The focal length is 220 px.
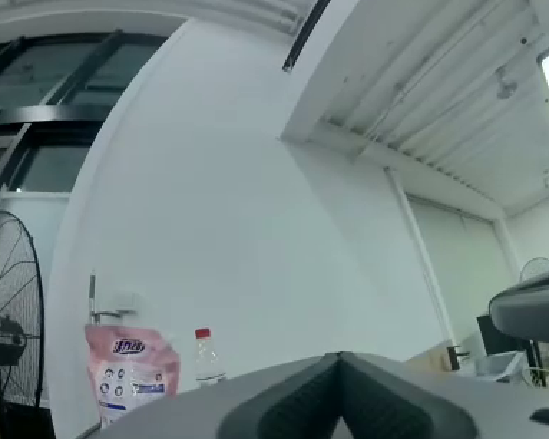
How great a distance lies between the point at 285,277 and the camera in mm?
1104

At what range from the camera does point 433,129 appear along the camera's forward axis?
5.825 ft

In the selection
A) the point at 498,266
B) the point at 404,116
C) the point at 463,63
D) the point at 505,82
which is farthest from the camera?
the point at 498,266

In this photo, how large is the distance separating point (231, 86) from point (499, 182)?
4.291m

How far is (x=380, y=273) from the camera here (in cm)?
131.3

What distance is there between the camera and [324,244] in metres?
1.285

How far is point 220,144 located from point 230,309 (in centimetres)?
100.5

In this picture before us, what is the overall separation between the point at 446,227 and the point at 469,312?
1202 millimetres

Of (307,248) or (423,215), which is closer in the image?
(307,248)

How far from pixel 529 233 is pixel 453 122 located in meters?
4.030

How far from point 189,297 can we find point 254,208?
577 mm

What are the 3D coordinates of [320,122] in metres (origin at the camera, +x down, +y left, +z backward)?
(-0.831, -0.355, -1.758)

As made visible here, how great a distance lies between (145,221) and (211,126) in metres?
0.780

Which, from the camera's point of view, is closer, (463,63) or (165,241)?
(165,241)

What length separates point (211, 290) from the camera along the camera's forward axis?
0.969m

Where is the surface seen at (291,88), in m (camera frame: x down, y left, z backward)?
(-0.976, -0.085, -1.520)

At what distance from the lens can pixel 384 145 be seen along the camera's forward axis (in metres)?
2.011

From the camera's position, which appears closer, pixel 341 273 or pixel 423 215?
pixel 341 273

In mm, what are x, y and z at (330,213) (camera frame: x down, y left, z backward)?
(-48, -373, -1435)

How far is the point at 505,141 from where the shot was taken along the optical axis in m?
1.718

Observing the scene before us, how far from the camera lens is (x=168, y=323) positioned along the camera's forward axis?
2.785ft

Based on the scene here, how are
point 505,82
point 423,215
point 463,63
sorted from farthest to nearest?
point 423,215
point 463,63
point 505,82

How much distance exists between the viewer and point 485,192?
9.117ft
